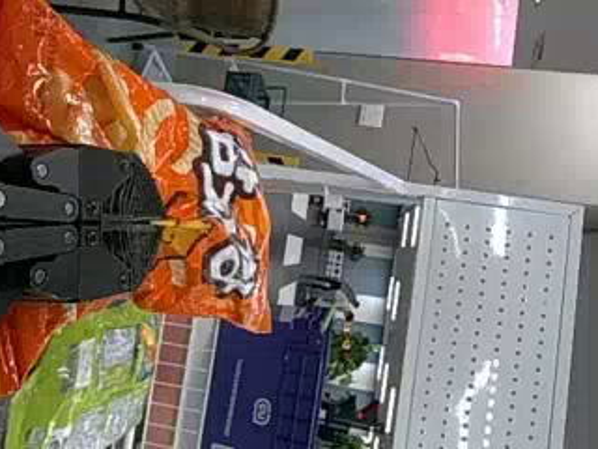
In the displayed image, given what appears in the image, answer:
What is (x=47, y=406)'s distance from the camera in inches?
12.44

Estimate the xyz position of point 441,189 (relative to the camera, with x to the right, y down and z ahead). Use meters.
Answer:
(0.185, -0.045, 0.522)

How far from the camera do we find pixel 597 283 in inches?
99.99

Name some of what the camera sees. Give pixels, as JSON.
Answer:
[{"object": "orange bag", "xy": [225, 272]}]

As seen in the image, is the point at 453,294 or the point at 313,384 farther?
the point at 313,384

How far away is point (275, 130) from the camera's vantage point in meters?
0.33

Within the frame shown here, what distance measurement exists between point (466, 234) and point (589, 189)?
195.3cm

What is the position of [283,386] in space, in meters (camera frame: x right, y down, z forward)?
(-0.044, 0.453, 1.132)

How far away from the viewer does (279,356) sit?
1.14 m

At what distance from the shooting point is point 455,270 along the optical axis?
0.51 metres

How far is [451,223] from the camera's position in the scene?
0.51 meters

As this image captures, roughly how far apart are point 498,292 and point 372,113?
1.82 metres

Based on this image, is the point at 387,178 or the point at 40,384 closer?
the point at 40,384

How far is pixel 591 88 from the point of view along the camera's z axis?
205.5 cm

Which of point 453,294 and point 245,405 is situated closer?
point 453,294

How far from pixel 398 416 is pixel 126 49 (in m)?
2.02

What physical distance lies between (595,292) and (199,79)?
2773mm

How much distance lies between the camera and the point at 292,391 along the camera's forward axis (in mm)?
1126
